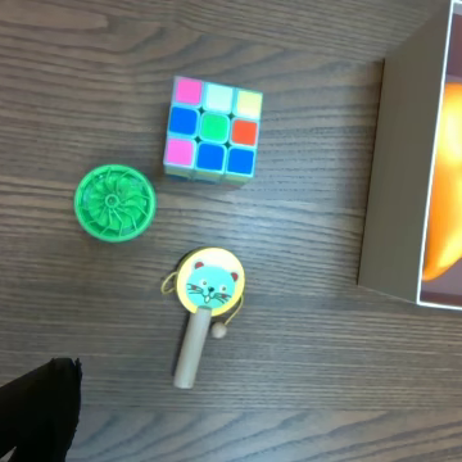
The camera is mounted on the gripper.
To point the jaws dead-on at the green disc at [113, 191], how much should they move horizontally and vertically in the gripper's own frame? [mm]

To line the gripper up with the green disc at [113, 191] in its own frame, it should move 113 mm left and 25 mm down.

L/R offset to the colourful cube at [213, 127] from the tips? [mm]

Looks like 44 mm left.

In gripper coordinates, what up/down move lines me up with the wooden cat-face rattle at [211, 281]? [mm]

It's 90 mm down in the gripper's frame.

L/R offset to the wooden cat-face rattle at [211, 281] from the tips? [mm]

Looks like 52 mm left.

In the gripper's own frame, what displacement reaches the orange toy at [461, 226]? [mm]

Go 123 mm right, 52 mm down and 193 mm forward.

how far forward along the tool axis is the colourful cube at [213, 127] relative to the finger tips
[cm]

18.8 cm ahead.

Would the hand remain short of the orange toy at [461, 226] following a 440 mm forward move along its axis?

no

